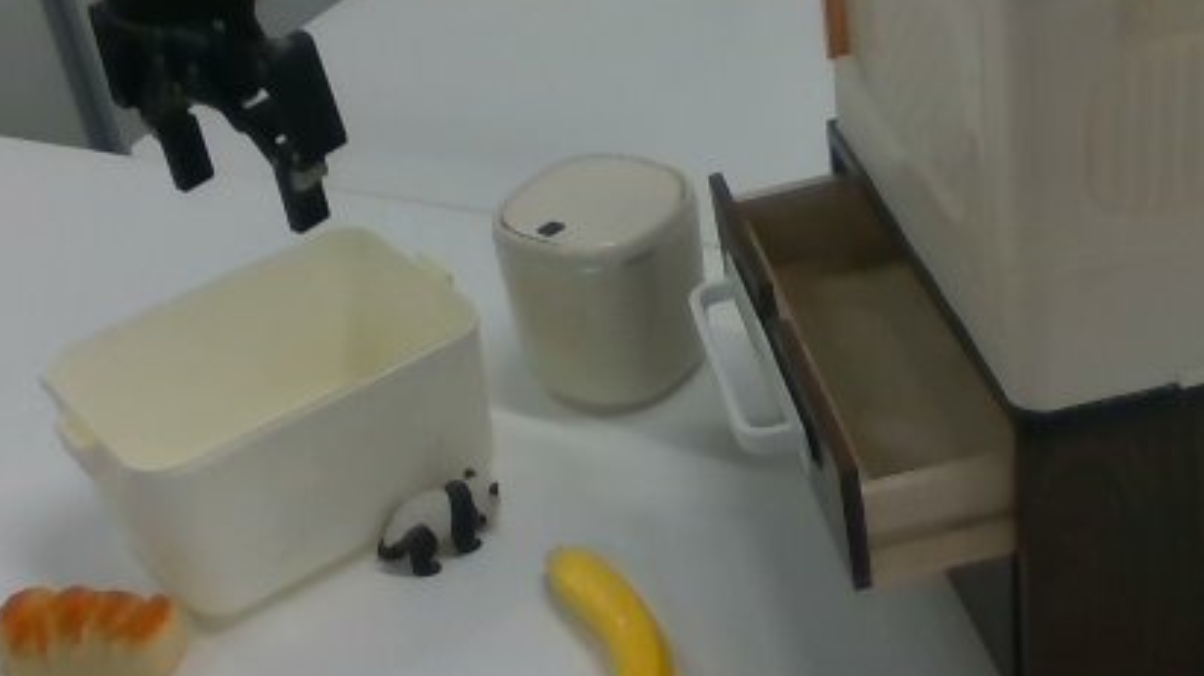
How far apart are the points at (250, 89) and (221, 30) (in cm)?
3.7
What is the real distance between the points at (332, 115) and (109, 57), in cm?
14.1
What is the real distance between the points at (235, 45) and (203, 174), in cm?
12.7
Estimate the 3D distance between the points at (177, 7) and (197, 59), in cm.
3.6
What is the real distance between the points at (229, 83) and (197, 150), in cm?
9.7
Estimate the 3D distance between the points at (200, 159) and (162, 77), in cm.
7.7
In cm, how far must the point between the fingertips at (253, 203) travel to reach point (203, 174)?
4.4
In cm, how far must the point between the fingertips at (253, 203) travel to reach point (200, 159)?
4.6
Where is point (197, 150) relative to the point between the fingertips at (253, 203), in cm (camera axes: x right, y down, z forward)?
-3.3, -2.9, 1.8
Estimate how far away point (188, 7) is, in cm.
81.4
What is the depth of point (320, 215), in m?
0.878
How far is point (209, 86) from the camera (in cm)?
84.5
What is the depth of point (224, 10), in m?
0.822
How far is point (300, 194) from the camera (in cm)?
86.7
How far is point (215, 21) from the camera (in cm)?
82.2
